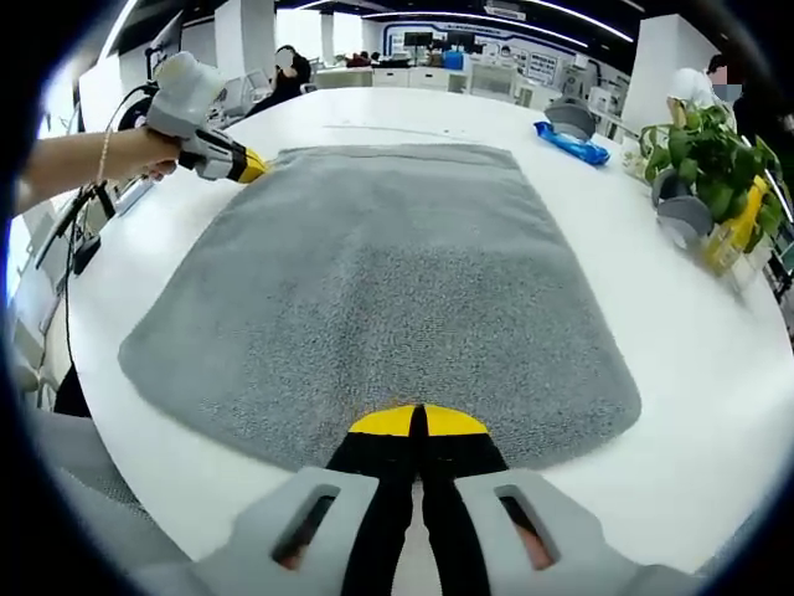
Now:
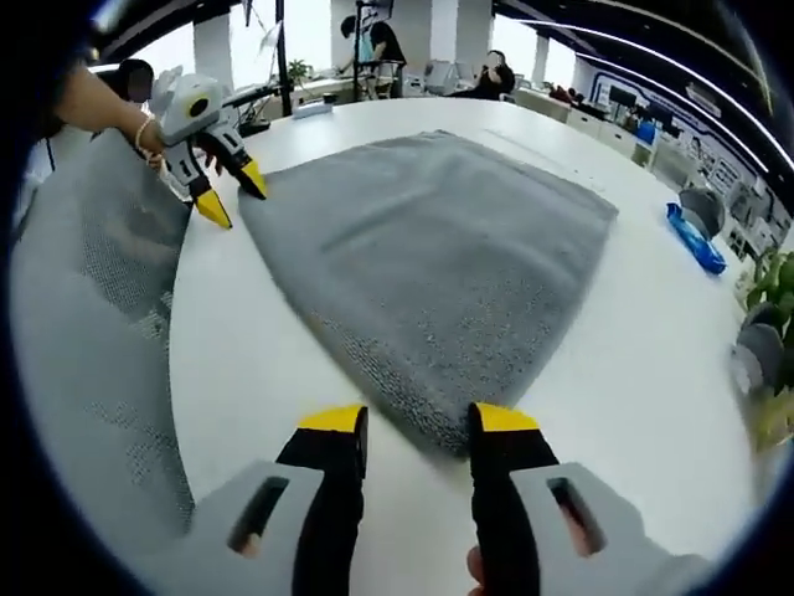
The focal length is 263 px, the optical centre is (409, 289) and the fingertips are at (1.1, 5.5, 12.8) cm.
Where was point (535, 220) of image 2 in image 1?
[472, 201]
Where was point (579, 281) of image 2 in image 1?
[561, 244]
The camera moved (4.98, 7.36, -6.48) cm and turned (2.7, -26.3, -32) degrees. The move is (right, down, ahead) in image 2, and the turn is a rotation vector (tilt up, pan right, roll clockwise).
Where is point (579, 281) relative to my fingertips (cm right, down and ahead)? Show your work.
In image 1: (561, 244)
Lens distortion: noticeable, but triangulation still works here
Without the rotation = (561, 244) rotated by (-2.7, 26.3, 32) degrees = (794, 417)
Disparity in x = 794 - 579 = 215 px
Pixels from centre = 794 - 409 = 385 px
Depth = (focal length * move right - pixels from centre * move ahead) / disparity = (263 * 4.98 - 385 * (-6.48)) / 215 = (1309.74 - (-2494.8)) / 215 = 3804.54 / 215 = 17.7 cm
Right of the camera: about 13.5 cm
Down from the camera: about -0.7 cm
From the fingertips = (right, down, depth) - fingertips = (13.5, -0.7, 17.7) - (1.1, 5.5, 12.8) = (12.4, -6.2, 4.9) cm
Between the fingers? no
